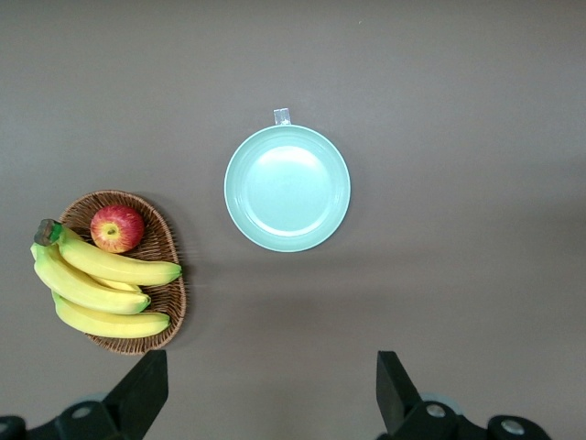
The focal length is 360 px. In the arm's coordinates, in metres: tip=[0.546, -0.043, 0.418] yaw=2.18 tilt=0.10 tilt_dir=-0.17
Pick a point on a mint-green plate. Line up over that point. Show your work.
Mint-green plate: pixel (287, 179)
Spot straight below the gripper: (307, 222)
Gap right in the picture ≈ -0.029 m
Gap up in the picture ≈ 0.069 m
Picture right, in the arm's axes = (cos(yaw), sin(yaw)) = (cos(2.18), sin(2.18)) = (-0.572, 0.820)
Picture up, in the arm's axes = (-sin(yaw), cos(yaw)) = (-0.820, -0.572)
Move = gap right × picture right + gap up × picture up = -0.029 × (-0.572, 0.820) + 0.069 × (-0.820, -0.572) = (-0.040, -0.063) m
Target = tip + move = (0.546, -0.043) + (-0.040, -0.063) = (0.506, -0.106) m
Distance to move = √((-0.040)² + (-0.063)²) = 0.075 m
Lined up to begin with (within 0.02 m)? 0.075 ≥ 0.02, so no
